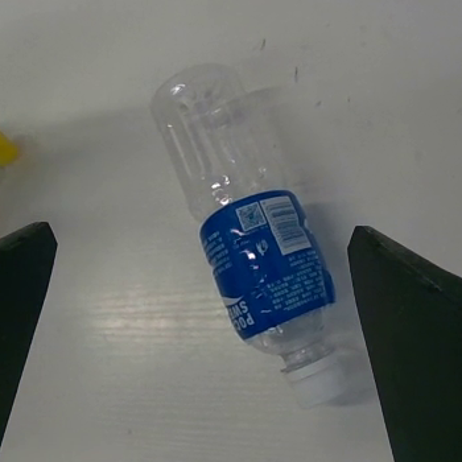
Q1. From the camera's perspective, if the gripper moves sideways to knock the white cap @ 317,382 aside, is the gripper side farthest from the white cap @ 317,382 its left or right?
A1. Left

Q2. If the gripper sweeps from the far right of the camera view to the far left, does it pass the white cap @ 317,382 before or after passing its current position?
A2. Before

